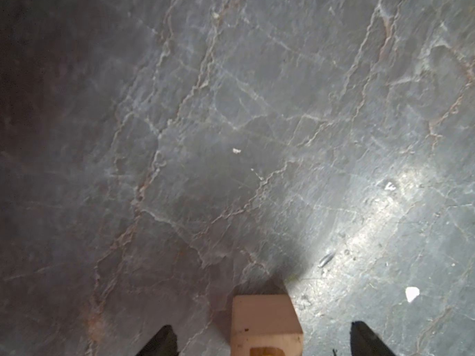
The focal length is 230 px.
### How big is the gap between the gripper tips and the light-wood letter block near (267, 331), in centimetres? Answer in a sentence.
That's about 0.3cm.

